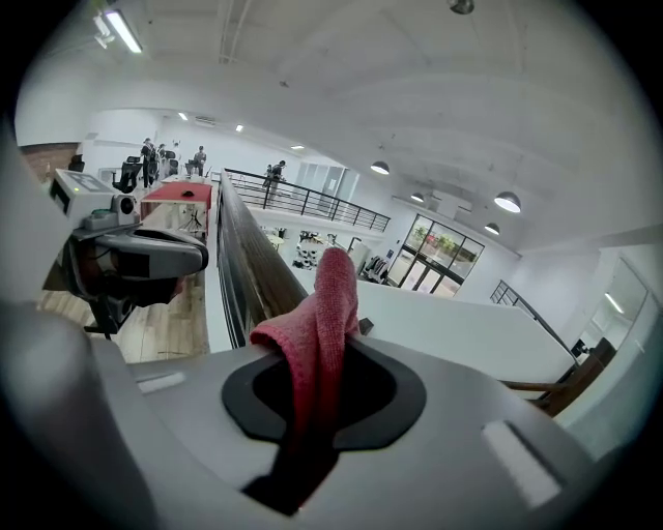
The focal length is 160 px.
Would you say the spot at pixel (469, 239) is behind the spot at pixel (391, 129), depth-wise, from the camera's view? yep
Report the depth value at the spot at pixel (391, 205). Report lengths in m. No need to be exact. approx. 7.1m
How far would I have to move to get from the spot at pixel (301, 256) to the spot at pixel (391, 129) in a straight line (m)? No need to be exact. approx. 4.7m
camera to the spot at pixel (458, 187) longer than camera to the spot at pixel (450, 277)? nope
Does the spot at pixel (406, 133) or the spot at pixel (301, 256) sit farther from the camera? the spot at pixel (301, 256)
Work out how far the spot at pixel (458, 187) is from the spot at pixel (450, 277). Report lengths in m. No need to be exact. approx. 3.6m
